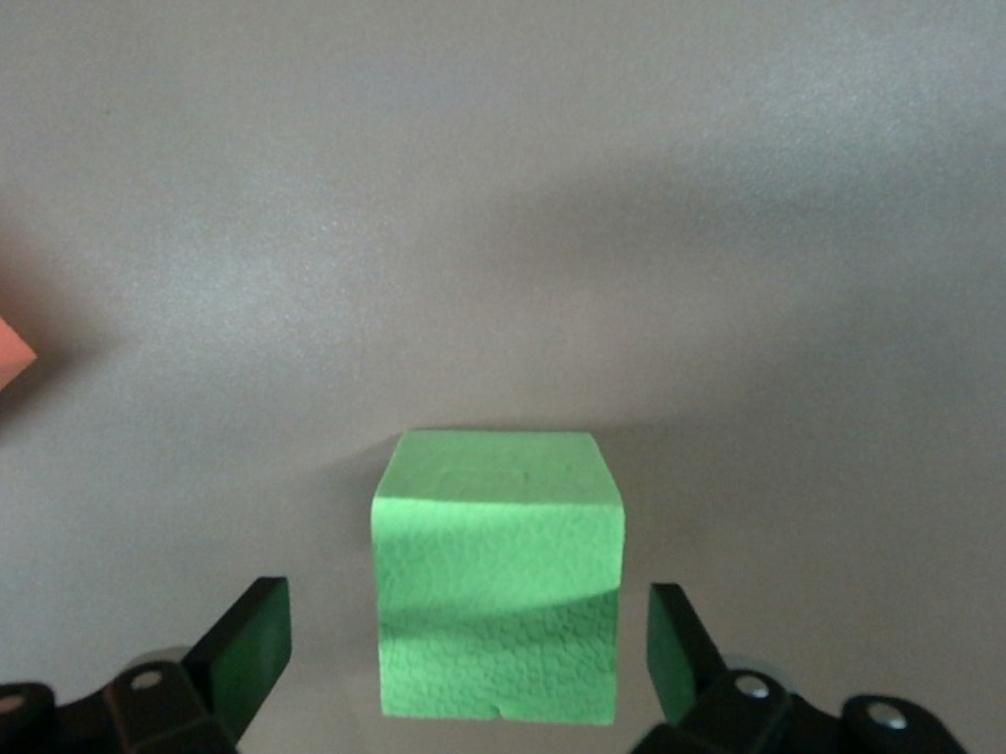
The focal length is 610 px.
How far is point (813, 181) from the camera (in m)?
0.182
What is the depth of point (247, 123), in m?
0.181
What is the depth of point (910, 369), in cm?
19.4
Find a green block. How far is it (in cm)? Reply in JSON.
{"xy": [495, 589], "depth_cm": 14.6}
